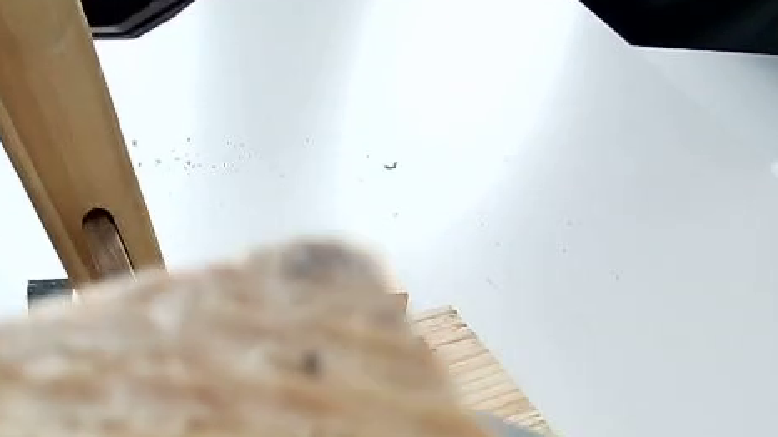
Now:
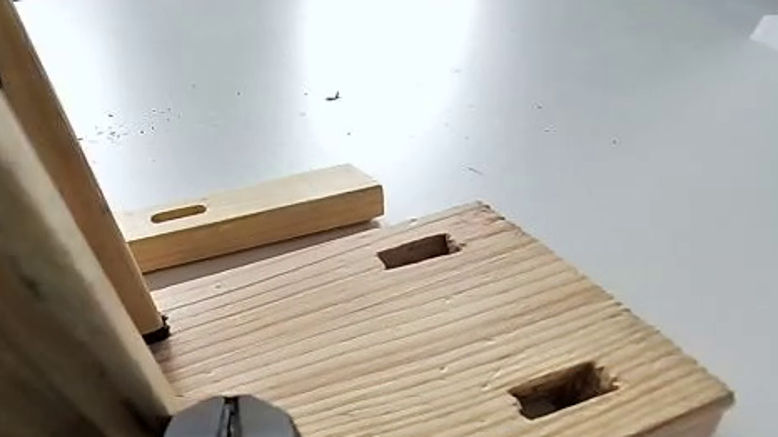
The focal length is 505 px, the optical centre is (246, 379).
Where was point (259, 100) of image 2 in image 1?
[324, 152]
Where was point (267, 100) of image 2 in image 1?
[332, 154]
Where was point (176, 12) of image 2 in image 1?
[264, 13]
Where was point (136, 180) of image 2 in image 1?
[203, 223]
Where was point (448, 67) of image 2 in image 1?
[502, 152]
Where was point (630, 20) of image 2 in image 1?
[686, 130]
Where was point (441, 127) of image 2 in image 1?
[477, 225]
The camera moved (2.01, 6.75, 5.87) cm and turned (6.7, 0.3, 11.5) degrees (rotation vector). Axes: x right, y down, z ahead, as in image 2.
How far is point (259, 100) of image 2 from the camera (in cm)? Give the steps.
Match in image 1: (324, 152)
Lens distortion: small
Without the rotation = (324, 152) rotated by (-6.7, -0.3, -11.5) degrees = (279, 209)
Parallax in y = 209 - 100 = 109 px
Pixels from centre = 209 - 379 = -170 px
Depth = (focal length · move down - pixels from centre · move ahead) / parallax = (505 · 6.75 - (-170) · 5.87) / 109 = (3408.75 - (-997.9)) / 109 = 4406.65 / 109 = 40.4 cm
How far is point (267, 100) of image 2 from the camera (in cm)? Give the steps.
Match in image 1: (332, 154)
Lens distortion: small
Without the rotation = (332, 154) rotated by (-6.7, -0.3, -11.5) degrees = (287, 210)
Parallax in y = 210 - 100 = 110 px
Pixels from centre = 210 - 379 = -169 px
Depth = (focal length · move down - pixels from centre · move ahead) / parallax = (505 · 6.75 - (-169) · 5.87) / 110 = (3408.75 - (-992.03)) / 110 = 4400.78 / 110 = 40.0 cm
